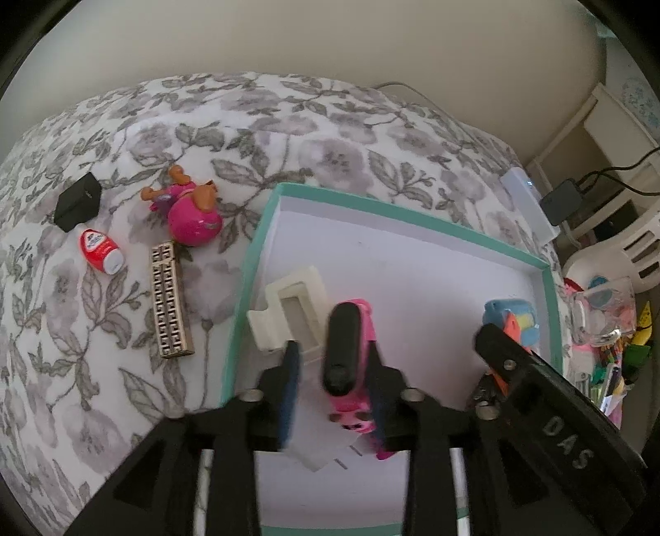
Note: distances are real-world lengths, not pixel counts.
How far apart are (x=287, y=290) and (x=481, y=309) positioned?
0.555 feet

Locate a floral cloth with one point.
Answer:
[95,329]

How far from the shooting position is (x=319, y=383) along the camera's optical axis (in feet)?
0.424

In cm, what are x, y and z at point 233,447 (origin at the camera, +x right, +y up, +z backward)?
(-2.4, -4.1, -5.1)

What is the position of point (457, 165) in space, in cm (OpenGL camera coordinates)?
(16.4, 15.0, -26.8)

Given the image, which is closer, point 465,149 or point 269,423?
point 269,423

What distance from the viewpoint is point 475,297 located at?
199mm

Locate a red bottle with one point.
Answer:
[99, 251]

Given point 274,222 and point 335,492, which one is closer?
point 335,492

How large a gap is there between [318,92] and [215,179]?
20.3cm

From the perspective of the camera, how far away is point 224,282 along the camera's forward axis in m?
0.168

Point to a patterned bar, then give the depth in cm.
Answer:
[169,301], 14.2 cm

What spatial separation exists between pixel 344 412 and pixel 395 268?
12.2 centimetres

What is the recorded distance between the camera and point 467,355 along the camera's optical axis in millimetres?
179

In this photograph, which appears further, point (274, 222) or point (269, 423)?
point (274, 222)

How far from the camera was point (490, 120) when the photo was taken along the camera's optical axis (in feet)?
1.095

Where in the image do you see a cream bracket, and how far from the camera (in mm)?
(292, 313), 143 mm

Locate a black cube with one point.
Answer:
(78, 201)

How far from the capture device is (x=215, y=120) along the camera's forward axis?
0.223m

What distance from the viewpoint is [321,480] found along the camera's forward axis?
13.0cm

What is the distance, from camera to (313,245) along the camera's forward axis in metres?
0.187
